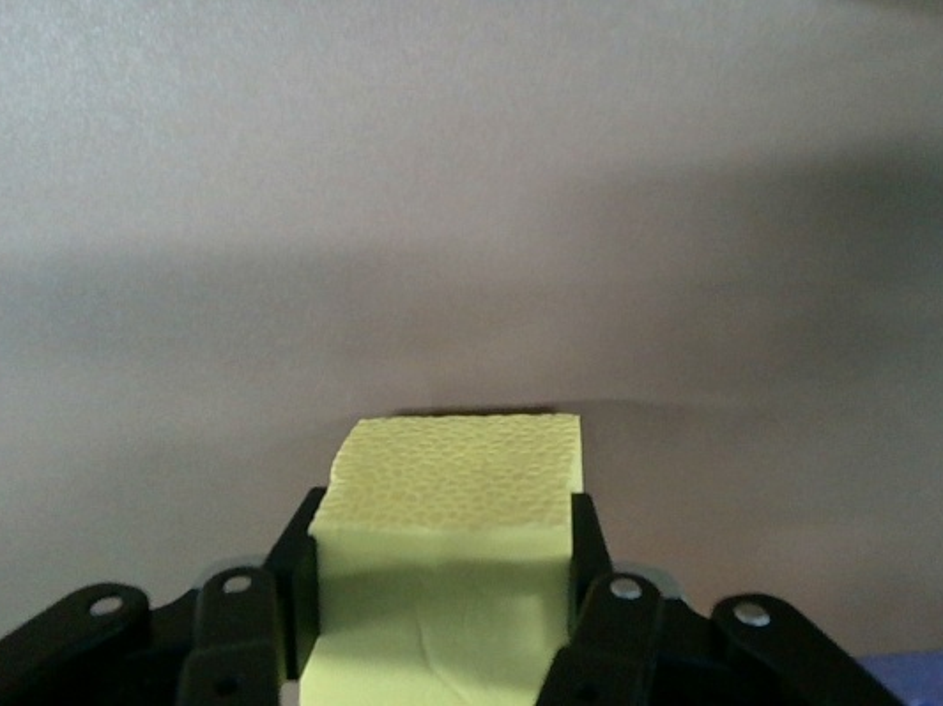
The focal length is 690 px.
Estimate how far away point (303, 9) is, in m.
0.17
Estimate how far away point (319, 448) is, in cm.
19.9
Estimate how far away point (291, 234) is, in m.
0.18
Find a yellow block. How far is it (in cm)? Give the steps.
Position in the image: (441, 528)
Edge pixels: (319, 560), (568, 560)
Size in pixels = 568 - 319 = 249 px
Real size ~ 4.8 cm
Distance from the camera = focal length * real size / size in pixels = 690 * 4.8 / 249 = 13.3 cm
